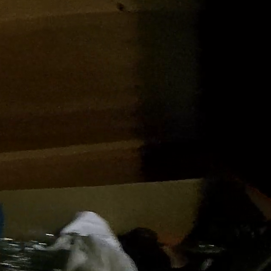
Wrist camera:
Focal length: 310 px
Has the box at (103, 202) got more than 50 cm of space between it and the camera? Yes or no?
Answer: No
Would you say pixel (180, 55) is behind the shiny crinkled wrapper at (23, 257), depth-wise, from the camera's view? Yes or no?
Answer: Yes
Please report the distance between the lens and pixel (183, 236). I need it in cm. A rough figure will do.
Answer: 32
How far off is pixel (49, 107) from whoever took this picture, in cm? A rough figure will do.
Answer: 32
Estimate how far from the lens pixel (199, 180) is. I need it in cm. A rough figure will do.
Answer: 31
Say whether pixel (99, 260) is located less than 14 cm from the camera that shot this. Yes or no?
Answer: No
